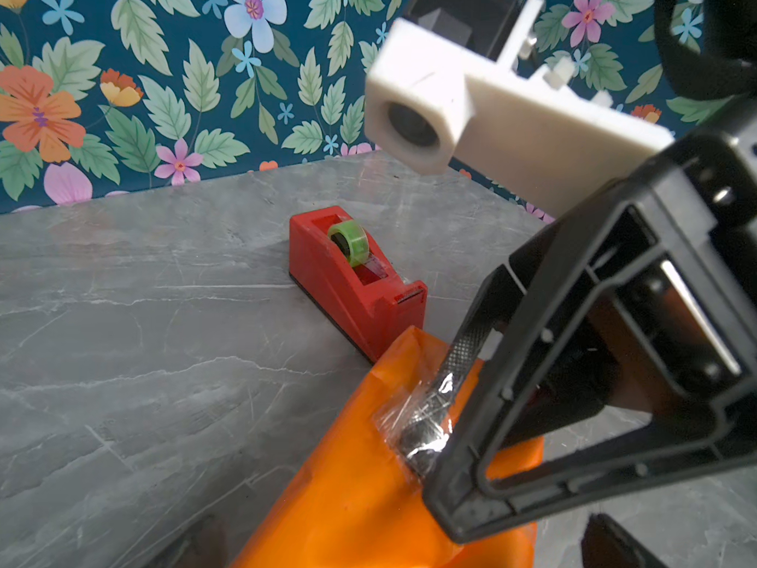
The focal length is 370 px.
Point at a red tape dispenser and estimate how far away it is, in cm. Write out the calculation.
Position in the image: (352, 278)
Opposite edges: (319, 307), (380, 250)
Size in pixels = sqrt((380 - 319)**2 + (307 - 250)**2) = 83 px
Actual size ~ 7.9 cm
Depth = focal length * actual size / size in pixels = 370 * 7.9 / 83 = 35.2 cm
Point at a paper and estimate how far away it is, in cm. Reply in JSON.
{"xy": [358, 534], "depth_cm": 11.3}
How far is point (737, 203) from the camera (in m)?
0.082
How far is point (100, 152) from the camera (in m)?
0.425
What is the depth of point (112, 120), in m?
0.419
